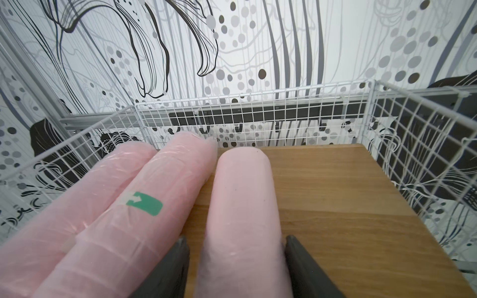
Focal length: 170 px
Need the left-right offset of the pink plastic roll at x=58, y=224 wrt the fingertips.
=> left by 0.117 meters
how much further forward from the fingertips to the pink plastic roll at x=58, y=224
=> 0.014 meters
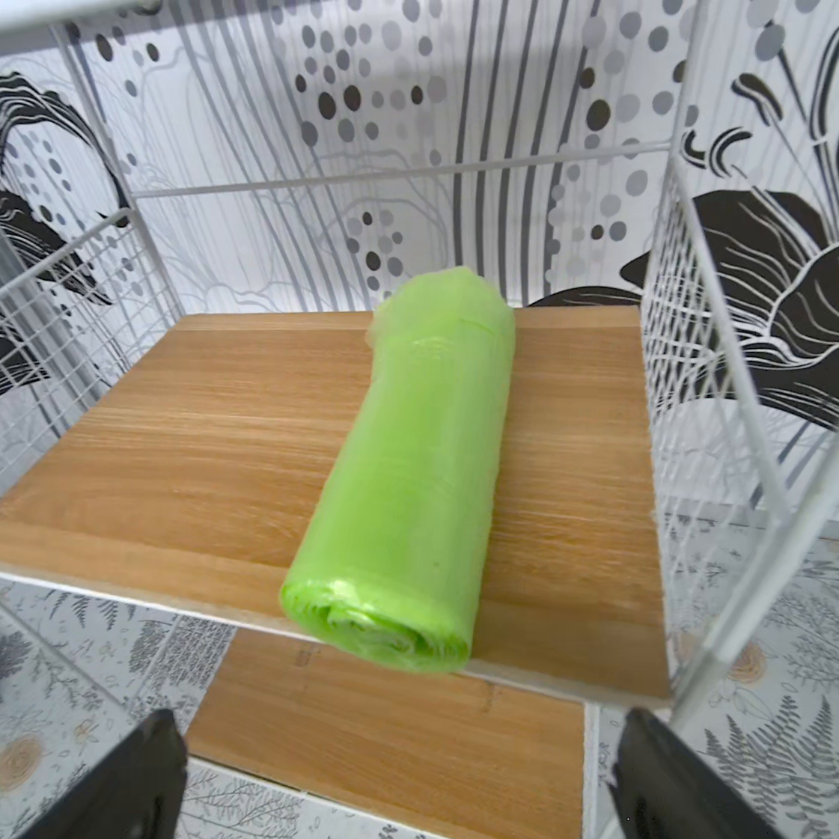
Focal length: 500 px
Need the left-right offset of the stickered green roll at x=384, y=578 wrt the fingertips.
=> left by 0.005 meters
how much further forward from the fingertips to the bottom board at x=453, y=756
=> 0.162 meters
